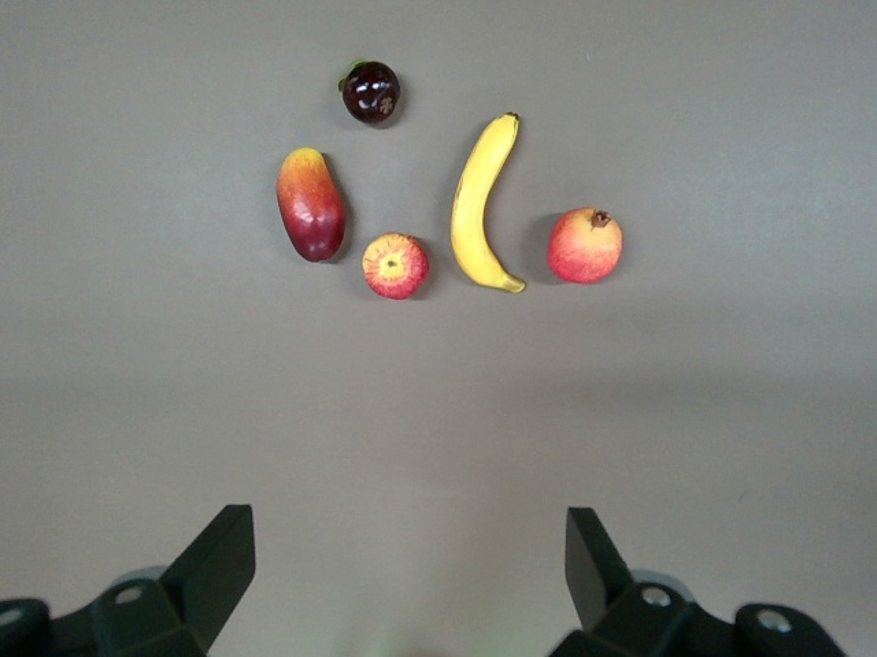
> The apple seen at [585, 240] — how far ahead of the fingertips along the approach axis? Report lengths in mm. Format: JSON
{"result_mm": 378}
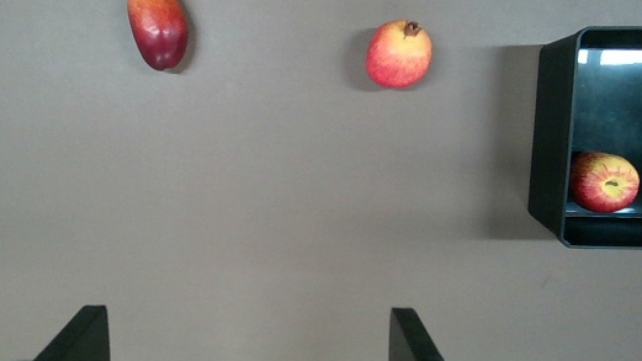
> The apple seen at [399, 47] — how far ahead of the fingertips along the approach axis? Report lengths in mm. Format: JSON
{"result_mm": 388}
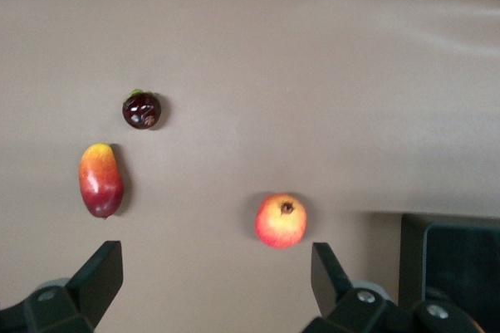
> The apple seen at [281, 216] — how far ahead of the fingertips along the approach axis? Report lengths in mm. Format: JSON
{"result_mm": 276}
